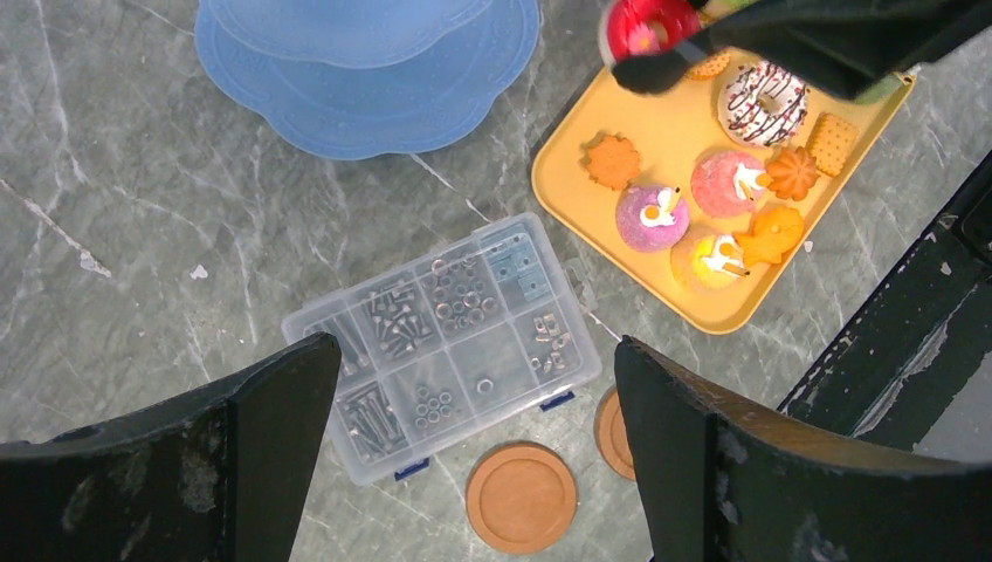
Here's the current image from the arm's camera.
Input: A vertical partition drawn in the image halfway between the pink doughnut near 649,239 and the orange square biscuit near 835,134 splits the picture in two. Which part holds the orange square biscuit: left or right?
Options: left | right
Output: right
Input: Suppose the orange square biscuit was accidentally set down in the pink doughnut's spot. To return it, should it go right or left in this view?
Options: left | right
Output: right
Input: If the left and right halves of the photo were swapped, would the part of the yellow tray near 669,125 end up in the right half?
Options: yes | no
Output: no
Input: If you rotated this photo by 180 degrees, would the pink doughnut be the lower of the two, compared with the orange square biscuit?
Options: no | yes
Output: no
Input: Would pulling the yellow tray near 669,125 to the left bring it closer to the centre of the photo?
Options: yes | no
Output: yes
